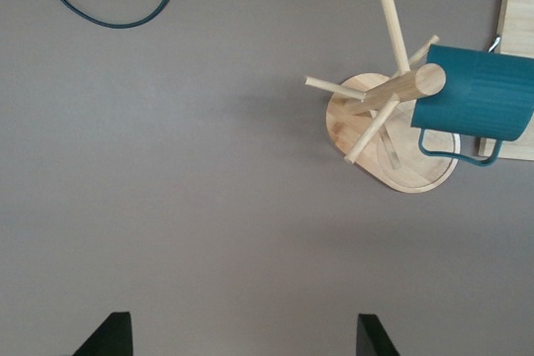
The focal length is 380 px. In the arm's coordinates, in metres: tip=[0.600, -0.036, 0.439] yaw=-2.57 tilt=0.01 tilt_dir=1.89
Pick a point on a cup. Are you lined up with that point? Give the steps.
Cup: pixel (478, 93)
Going straight down, the gripper lands at: (262, 203)
Gap right in the picture ≈ 0.198 m
Gap up in the picture ≈ 0.128 m
Picture right, in the arm's axes = (cos(yaw), sin(yaw)) = (cos(-2.57), sin(-2.57)) = (-0.841, -0.541)
Picture up, in the arm's axes = (-sin(yaw), cos(yaw)) = (0.541, -0.841)
Move = gap right × picture right + gap up × picture up = 0.198 × (-0.841, -0.541) + 0.128 × (0.541, -0.841) = (-0.097, -0.215) m
New position = tip + move = (0.600, -0.036) + (-0.097, -0.215) = (0.503, -0.251) m
Length of the move = √((-0.097)² + (-0.215)²) = 0.236 m
Lined up (within 0.02 m)? 0.236 ≥ 0.02, so no
